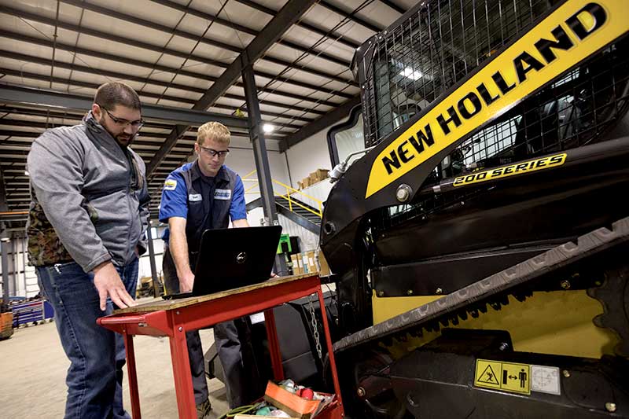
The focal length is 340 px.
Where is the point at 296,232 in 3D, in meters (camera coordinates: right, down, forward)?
(-0.73, 0.90, 13.30)

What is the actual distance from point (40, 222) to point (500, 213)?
2052mm

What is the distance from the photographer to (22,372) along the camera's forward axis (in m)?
4.31

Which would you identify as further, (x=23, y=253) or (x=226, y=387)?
(x=23, y=253)

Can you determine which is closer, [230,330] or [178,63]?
[230,330]

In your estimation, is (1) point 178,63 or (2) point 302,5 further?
(1) point 178,63

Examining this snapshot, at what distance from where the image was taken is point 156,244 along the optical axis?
22.5 m

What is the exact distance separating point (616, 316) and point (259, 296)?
48.2 inches

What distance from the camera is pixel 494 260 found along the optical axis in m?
1.30

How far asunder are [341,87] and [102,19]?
23.6ft

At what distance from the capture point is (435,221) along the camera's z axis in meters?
1.48

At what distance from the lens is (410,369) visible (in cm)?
138

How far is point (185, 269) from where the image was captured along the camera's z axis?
2.09m

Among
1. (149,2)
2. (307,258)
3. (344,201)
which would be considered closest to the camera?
(344,201)

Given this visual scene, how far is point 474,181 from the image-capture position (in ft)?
4.12

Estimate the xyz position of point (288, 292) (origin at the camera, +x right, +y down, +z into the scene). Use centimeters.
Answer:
(-13, 40, 161)

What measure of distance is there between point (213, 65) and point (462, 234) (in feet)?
30.6

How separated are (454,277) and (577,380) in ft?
1.65

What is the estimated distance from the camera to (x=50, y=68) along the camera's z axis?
807 cm

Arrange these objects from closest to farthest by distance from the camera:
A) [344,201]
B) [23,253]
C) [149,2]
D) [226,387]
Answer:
[344,201]
[226,387]
[149,2]
[23,253]

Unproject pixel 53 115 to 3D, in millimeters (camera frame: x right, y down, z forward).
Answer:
(-7583, -2737, 9828)

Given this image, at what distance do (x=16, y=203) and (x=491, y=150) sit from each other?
22.9 meters

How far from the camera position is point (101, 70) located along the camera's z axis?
27.6ft
